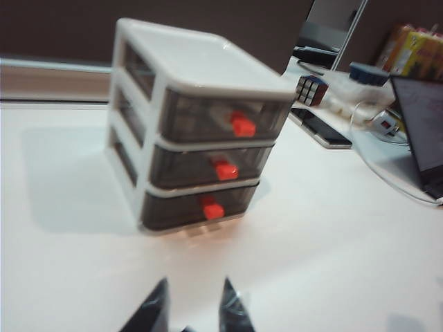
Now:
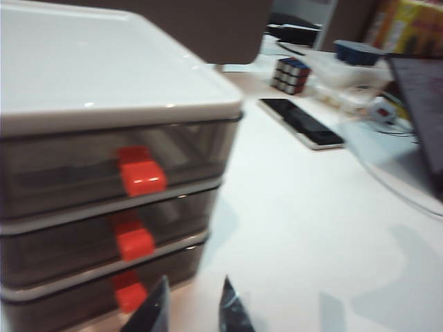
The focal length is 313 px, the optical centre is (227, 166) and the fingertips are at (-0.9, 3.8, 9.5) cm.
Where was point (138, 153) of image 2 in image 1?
[240, 114]
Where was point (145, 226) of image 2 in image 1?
[231, 164]
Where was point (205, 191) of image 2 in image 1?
[265, 148]
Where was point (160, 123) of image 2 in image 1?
[250, 99]
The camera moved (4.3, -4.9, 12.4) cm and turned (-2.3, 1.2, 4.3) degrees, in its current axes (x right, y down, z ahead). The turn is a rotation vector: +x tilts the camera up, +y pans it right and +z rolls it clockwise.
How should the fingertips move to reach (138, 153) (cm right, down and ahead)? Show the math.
Match in image 1: (240, 114)
Lens distortion: small
Without the rotation = (240, 114) rotated by (2.3, -1.2, -4.3) degrees = (229, 100)
Disparity in x = 229 − 138 = 91 px
Pixels from centre = 229 − 227 = 2 px
Depth = (focal length × move right − pixels from centre × move ahead) ÷ disparity = (313 × 4.3 − 2 × 12.4) ÷ 91 = (1345.9 − 24.8) ÷ 91 = 1321.1 ÷ 91 = 14.5 cm
Right of the camera = (x − centre x) × depth ÷ focal length = (138 − 227) × 14.5 ÷ 313 = -4.1 cm
Down from the camera = (y − centre y) × depth ÷ focal length = (153 − 166) × 14.5 ÷ 313 = -0.6 cm
From the fingertips = (right, down, depth) − fingertips = (-4.1, -0.6, 14.5) − (-0.9, 3.8, 9.5) = (-3.2, -4.4, 5.0) cm
If I closed now, would that point be between the fingertips? no
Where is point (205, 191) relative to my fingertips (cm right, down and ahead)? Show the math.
Match in image 1: (265, 148)
Lens distortion: small
Without the rotation = (265, 148) rotated by (2.3, -1.2, -4.3) degrees = (257, 133)
Disparity in y = 133 − 191 = -58 px
Pixels from centre = 133 − 166 = -33 px
Depth = (focal length × move down − pixels from centre × move ahead) ÷ disparity = (313 × (-4.9) − (-33) × 12.4) ÷ (-58) = (-1533.7 − (-409.2)) ÷ (-58) = -1124.5 ÷ (-58) = 19.4 cm
Right of the camera = (x − centre x) × depth ÷ focal length = (205 − 227) × 19.4 ÷ 313 = -1.4 cm
Down from the camera = (y − centre y) × depth ÷ focal length = (191 − 166) × 19.4 ÷ 313 = 1.5 cm
From the fingertips = (right, down, depth) − fingertips = (-1.4, 1.5, 19.4) − (-0.9, 3.8, 9.5) = (-0.5, -2.3, 9.9) cm
If I closed now, would that point be between the fingertips? no
